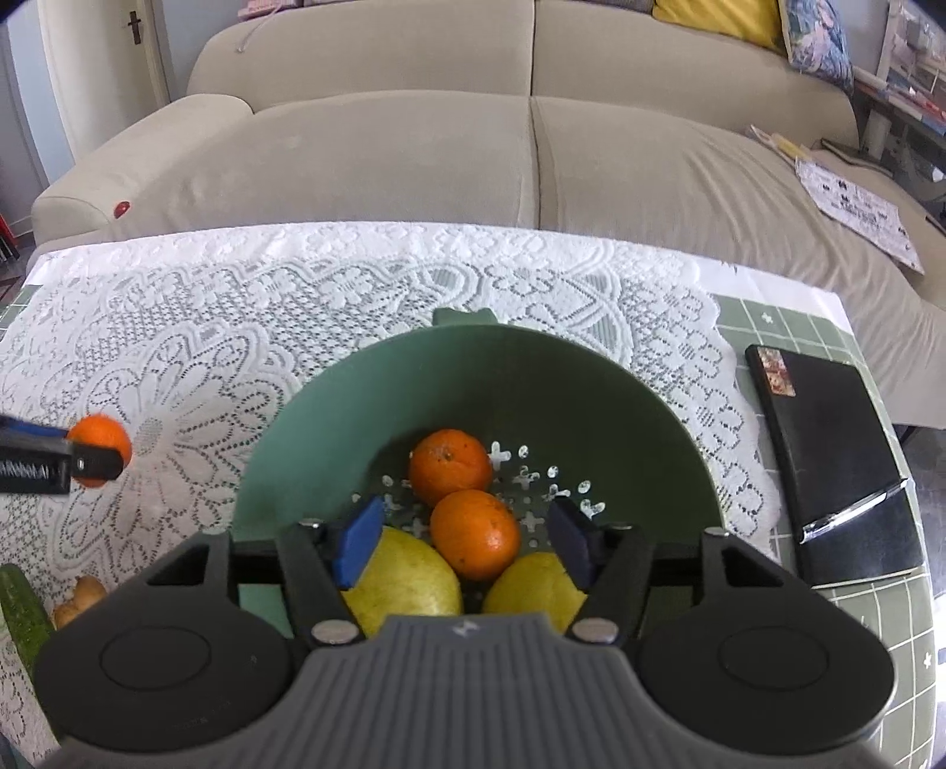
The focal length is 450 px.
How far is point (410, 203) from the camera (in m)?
0.491
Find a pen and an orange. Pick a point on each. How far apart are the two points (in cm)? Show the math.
Pen: pixel (819, 527), depth ≈ 20.8 cm
Orange: pixel (474, 530), depth ≈ 19.0 cm
Difference across the image ≈ 22.5 cm
Depth difference = 20.8 − 19.0 = 1.8 cm
Total distance = √(difference across the image² + depth difference²) = √(22.5² + 1.8²) = 22.6 cm
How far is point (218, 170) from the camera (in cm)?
58.3
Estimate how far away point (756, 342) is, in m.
0.340
